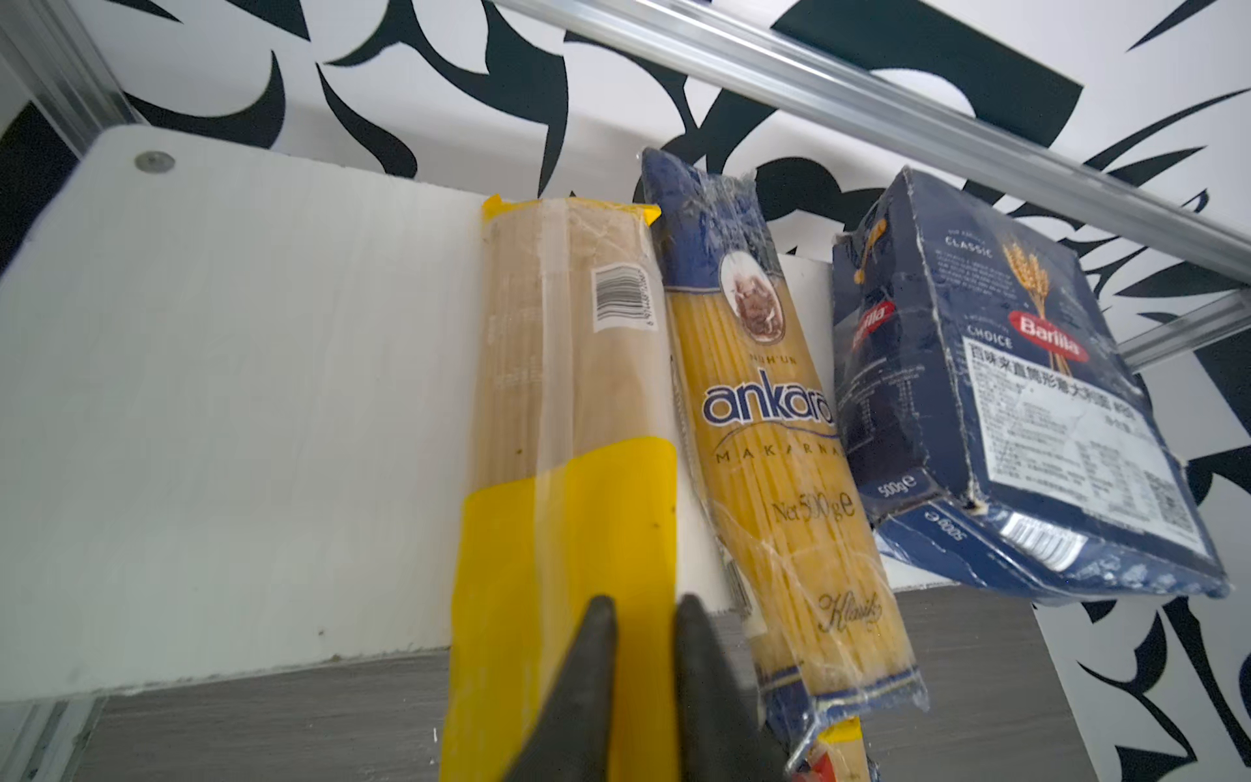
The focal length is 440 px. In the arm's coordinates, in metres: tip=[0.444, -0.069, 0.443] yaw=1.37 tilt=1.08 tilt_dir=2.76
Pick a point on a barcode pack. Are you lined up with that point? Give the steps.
Barcode pack: at (1014, 465)
Spot straight below the gripper: (569, 645)
Offset right in the image ≈ 0.165 m
Offset up in the image ≈ 0.059 m
Image right, in the arm's axes = (cos(yaw), sin(yaw)) = (cos(1.37), sin(1.37)) = (0.199, 0.980)
Image up, in the arm's axes = (-sin(yaw), cos(yaw)) = (-0.980, 0.199)
Move = offset right × image right + offset up × image up = 0.165 × (0.199, 0.980) + 0.059 × (-0.980, 0.199) = (-0.025, 0.173) m
Target = tip + move = (0.444, -0.069) + (-0.025, 0.173) = (0.419, 0.104) m
Distance to move = √((-0.025)² + 0.173²) = 0.175 m
Lined up (within 0.02 m)? 0.175 ≥ 0.02, so no
